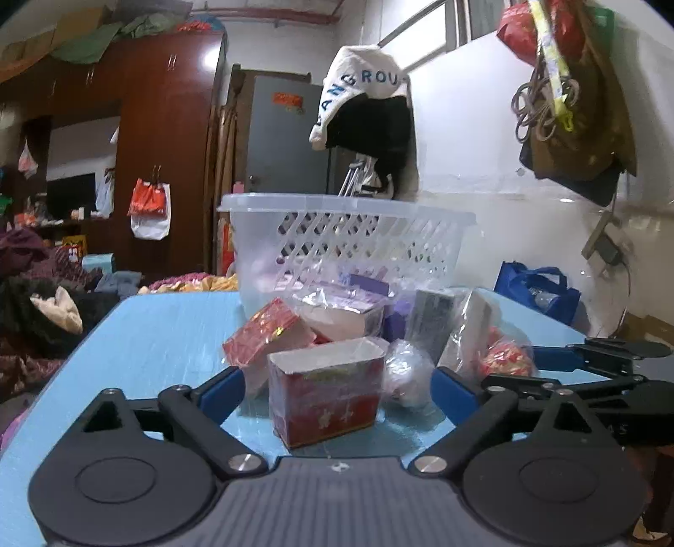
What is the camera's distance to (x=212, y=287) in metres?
1.24

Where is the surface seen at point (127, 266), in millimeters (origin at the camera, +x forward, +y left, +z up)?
(2136, 1697, 265)

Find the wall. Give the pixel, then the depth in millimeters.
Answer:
[449, 119], 1102 millimeters

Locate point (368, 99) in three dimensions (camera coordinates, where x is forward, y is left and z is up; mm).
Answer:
(1283, -155, 960)

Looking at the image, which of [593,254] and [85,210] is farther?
[85,210]

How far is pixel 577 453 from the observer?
1.96 inches

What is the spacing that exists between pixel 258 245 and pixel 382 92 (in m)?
1.48

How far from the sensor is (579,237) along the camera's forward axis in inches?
24.56

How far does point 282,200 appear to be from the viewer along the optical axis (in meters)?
0.24

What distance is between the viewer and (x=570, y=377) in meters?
0.23

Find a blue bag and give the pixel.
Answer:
(538,290)

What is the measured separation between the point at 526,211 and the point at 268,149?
232.6cm

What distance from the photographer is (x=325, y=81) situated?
4.092 feet

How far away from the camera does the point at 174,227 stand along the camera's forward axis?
2.18 metres

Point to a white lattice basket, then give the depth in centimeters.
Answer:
(349, 235), 28.7 centimeters

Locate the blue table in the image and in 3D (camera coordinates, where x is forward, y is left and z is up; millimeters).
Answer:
[160, 336], at (268, 170, -36)

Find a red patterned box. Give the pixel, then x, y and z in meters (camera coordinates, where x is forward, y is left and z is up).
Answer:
[265, 332], at (0.192, 0.044, -0.021)

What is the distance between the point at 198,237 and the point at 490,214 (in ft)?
6.86

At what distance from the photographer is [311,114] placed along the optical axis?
2.51 m

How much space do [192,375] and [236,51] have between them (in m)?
3.33

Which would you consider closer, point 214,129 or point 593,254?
point 593,254

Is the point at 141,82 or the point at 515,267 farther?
the point at 141,82
